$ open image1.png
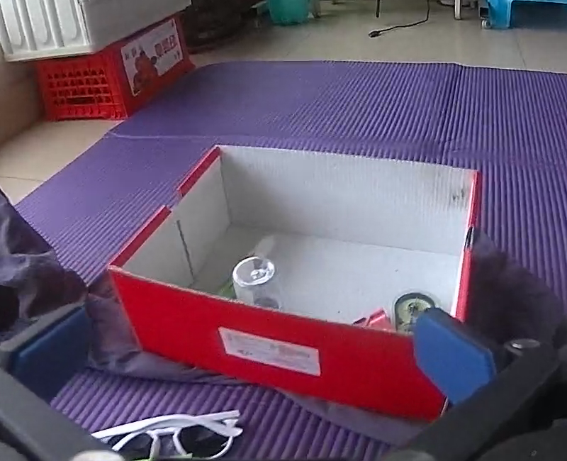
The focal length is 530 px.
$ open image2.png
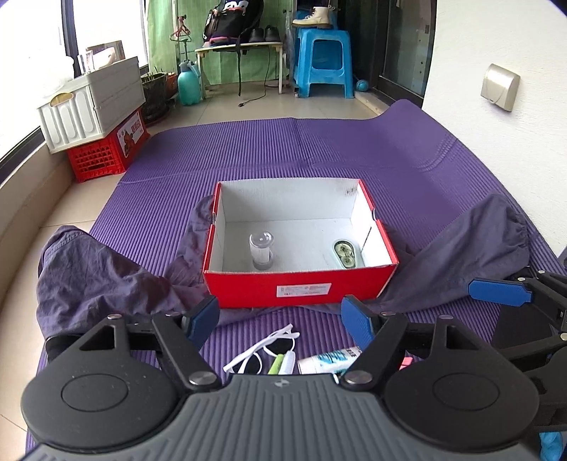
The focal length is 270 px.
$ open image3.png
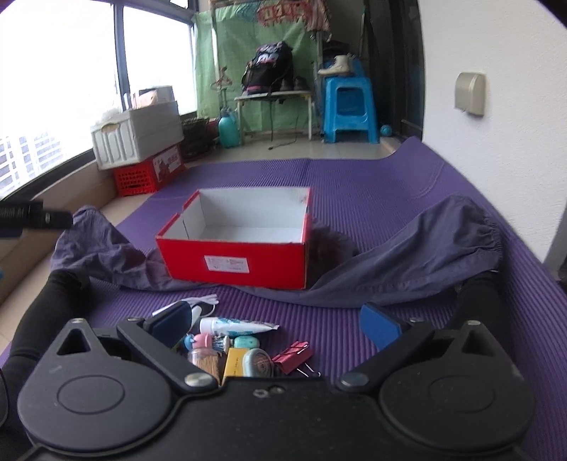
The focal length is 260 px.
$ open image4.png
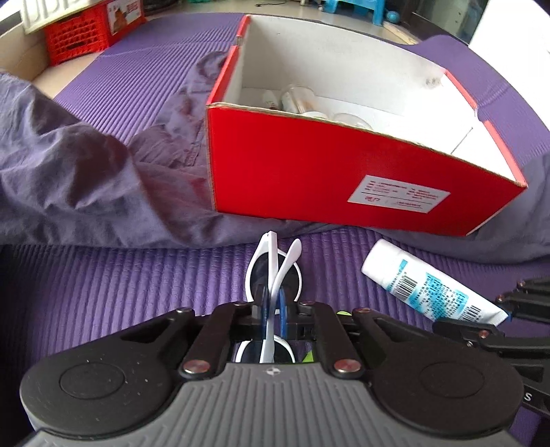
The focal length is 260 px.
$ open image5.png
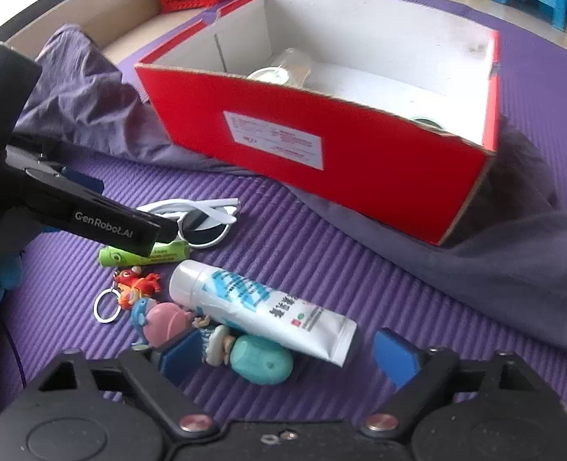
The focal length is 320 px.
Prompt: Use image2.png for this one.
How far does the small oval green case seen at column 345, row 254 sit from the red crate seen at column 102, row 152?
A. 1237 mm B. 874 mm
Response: B

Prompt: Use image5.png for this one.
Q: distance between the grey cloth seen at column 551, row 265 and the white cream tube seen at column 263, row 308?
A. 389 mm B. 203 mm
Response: B

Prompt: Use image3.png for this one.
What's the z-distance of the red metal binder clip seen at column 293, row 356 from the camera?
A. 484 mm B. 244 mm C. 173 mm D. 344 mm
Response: D

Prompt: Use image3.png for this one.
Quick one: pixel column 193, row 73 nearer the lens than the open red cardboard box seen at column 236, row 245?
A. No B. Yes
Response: A

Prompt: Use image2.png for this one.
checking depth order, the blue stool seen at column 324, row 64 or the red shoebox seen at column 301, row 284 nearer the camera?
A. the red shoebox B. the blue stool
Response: A

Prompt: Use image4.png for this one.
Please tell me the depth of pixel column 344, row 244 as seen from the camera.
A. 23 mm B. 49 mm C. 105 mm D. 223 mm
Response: D

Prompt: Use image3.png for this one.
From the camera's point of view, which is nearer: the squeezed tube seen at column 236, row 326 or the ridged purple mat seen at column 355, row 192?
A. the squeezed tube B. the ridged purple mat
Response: A

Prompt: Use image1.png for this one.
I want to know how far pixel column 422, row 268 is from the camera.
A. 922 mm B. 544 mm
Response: B

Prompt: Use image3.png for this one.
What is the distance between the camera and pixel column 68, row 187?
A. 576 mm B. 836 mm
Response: B

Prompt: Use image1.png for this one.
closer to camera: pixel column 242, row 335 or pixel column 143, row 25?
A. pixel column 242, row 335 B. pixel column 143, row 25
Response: A

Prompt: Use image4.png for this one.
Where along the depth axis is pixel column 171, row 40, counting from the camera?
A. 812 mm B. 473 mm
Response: B

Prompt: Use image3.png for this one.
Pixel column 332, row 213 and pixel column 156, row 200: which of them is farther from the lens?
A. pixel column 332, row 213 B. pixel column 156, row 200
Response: B

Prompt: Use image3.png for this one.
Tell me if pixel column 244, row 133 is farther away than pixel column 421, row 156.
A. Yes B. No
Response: A

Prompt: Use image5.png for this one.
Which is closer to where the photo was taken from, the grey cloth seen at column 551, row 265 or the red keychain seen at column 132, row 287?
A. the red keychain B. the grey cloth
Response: B

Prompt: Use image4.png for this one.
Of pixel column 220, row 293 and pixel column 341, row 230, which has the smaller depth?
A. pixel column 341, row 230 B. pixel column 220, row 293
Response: B

